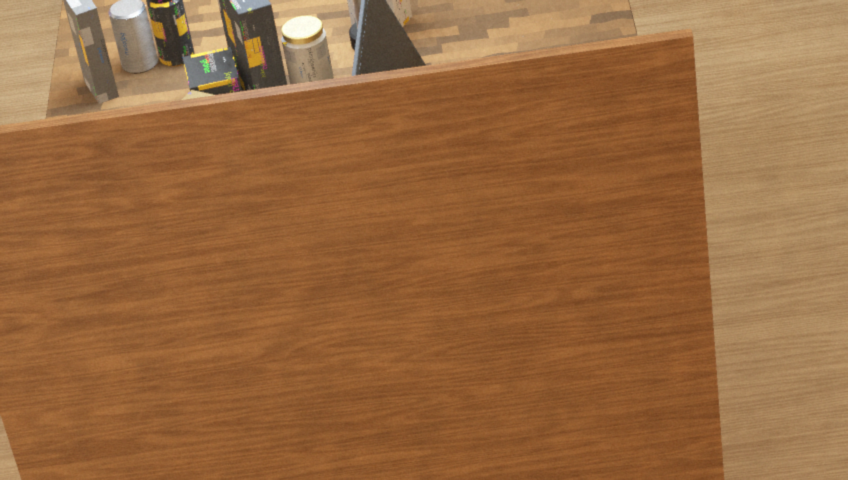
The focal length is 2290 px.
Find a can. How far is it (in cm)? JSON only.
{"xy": [133, 36], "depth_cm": 404.9}
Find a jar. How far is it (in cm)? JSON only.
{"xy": [306, 50], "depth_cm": 389.4}
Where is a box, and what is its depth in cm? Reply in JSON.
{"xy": [91, 49], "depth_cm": 397.3}
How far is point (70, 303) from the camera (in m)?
3.29
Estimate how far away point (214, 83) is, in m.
3.90
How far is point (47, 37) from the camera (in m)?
5.58
